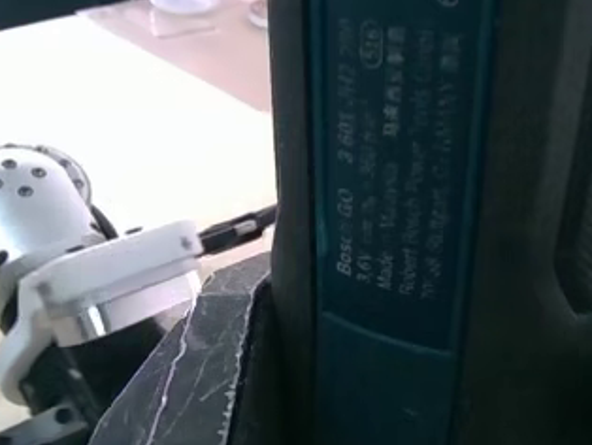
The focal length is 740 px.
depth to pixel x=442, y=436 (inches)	2.7
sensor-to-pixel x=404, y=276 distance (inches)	2.5
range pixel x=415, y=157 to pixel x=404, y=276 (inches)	0.4
